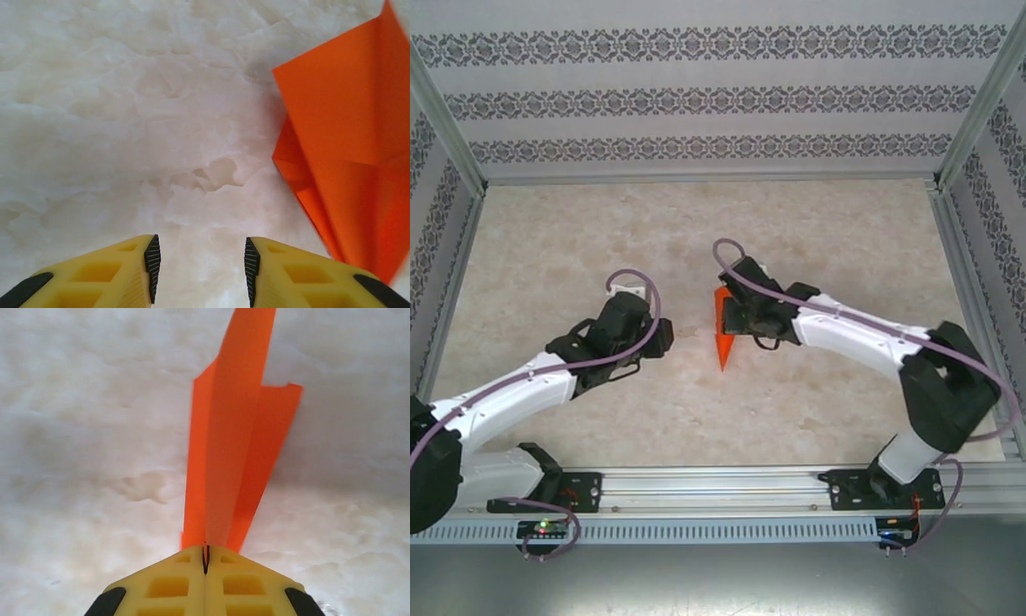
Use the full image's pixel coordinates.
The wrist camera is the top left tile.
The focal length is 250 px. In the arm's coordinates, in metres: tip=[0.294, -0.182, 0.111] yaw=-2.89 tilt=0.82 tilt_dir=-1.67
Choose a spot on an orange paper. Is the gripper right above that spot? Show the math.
Orange paper: at (348, 148)
Going straight down, the gripper lands at: (154, 240)
Gap right in the image ≈ 0.123 m
Gap up in the image ≈ 0.064 m
Image right, in the arm's axes = (cos(yaw), sin(yaw)) = (cos(-2.89), sin(-2.89)) = (-0.969, -0.249)
Image up, in the arm's axes = (-sin(yaw), cos(yaw)) = (0.249, -0.969)
Move = gap right × image right + gap up × image up = 0.123 × (-0.969, -0.249) + 0.064 × (0.249, -0.969) = (-0.103, -0.093) m
Goal = tip + move = (0.294, -0.182) + (-0.103, -0.093) = (0.191, -0.275) m
Length of the move = √((-0.103)² + (-0.093)²) = 0.139 m
Lined up (within 0.02 m)? 0.139 ≥ 0.02, so no
